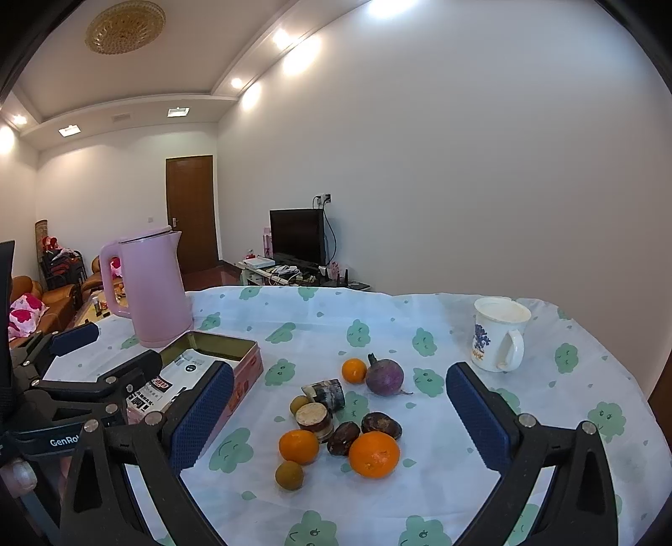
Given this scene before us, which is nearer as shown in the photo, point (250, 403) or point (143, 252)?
point (250, 403)

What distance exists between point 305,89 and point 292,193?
1.033m

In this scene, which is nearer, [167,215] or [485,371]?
[485,371]

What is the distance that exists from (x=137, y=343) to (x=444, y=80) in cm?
173.2

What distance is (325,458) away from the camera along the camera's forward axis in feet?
0.734

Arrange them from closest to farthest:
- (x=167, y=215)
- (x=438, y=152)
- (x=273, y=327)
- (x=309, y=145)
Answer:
(x=273, y=327) → (x=438, y=152) → (x=309, y=145) → (x=167, y=215)

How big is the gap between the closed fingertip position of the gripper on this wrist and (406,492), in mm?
170

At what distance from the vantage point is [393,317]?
0.477 meters

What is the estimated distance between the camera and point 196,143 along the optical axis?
3.423 meters

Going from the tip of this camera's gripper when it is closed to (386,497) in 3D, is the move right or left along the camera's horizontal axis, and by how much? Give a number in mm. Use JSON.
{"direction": "right", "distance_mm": 42}

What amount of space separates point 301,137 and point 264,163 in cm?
72.5

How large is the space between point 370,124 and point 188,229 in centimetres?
355.4

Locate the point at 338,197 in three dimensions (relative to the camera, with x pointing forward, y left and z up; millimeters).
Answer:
(1837, 7, 683)

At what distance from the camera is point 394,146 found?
1.388 metres

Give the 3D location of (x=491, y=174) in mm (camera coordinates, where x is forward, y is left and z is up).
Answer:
(1016, -748, 567)

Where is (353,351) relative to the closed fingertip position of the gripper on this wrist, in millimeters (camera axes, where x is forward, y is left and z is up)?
(295, -23, -68)

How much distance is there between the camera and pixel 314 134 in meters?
1.870

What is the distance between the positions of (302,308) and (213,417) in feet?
1.419

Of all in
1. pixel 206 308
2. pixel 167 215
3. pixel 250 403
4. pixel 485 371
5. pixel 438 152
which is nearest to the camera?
pixel 250 403

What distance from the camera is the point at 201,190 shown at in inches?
146.73

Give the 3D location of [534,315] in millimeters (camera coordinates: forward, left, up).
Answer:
(410, -392, -52)

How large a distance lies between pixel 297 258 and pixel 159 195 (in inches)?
121.45

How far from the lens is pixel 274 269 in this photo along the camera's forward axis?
7.209 feet

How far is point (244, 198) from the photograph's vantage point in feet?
10.071

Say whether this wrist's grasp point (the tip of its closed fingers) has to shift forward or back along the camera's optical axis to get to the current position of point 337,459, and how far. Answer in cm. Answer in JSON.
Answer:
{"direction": "forward", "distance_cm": 9.4}

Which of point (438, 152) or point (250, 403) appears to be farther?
point (438, 152)

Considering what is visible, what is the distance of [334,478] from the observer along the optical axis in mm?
200
